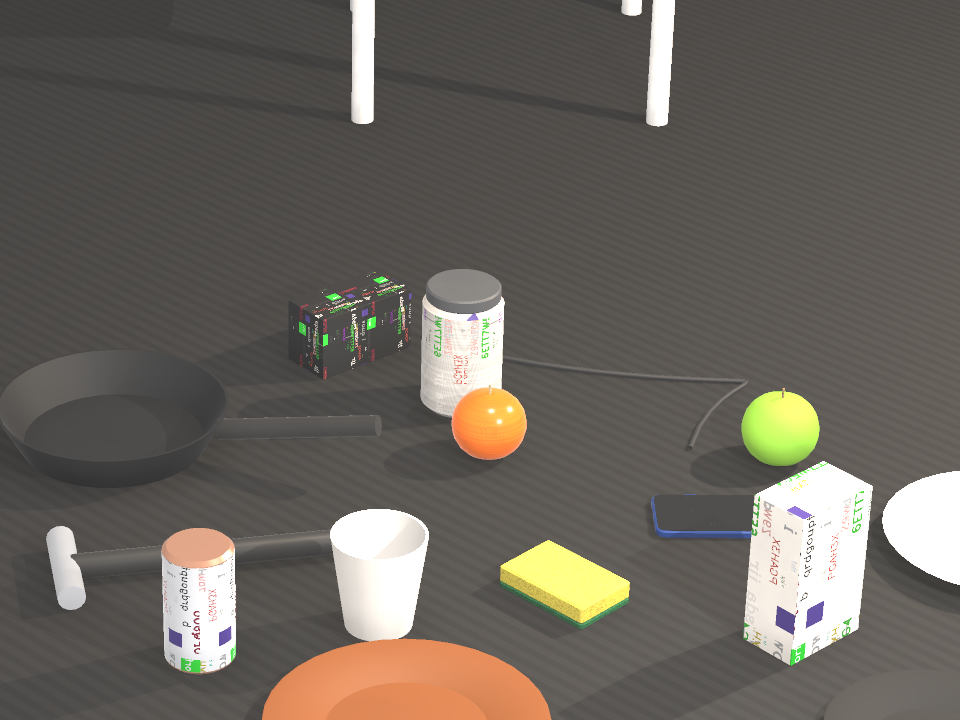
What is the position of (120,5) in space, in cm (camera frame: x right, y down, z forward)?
(-50.0, -49.3, 422.4)

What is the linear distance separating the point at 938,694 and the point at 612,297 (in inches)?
33.23

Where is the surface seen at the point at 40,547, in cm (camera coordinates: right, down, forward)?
(-43.0, 18.4, 297.2)

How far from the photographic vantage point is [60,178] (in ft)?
12.21

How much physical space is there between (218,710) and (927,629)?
68.0 centimetres

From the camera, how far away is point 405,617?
2838 millimetres

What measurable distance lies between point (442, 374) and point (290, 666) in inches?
19.43

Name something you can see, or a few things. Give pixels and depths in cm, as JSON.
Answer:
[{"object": "sponge", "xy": [564, 584], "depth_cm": 289.2}, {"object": "hammer", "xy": [149, 558], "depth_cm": 292.1}]

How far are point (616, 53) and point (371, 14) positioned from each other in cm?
43.8

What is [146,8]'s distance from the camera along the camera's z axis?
4217 millimetres

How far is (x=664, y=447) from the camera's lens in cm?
317.8

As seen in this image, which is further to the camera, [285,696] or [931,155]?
[931,155]

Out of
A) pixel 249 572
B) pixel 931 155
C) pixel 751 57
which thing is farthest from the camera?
pixel 751 57

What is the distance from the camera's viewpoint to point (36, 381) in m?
3.20

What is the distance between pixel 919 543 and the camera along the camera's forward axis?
3.00 metres

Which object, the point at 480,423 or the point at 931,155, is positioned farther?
the point at 931,155

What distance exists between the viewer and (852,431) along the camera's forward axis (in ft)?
10.56

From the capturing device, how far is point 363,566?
2789 mm
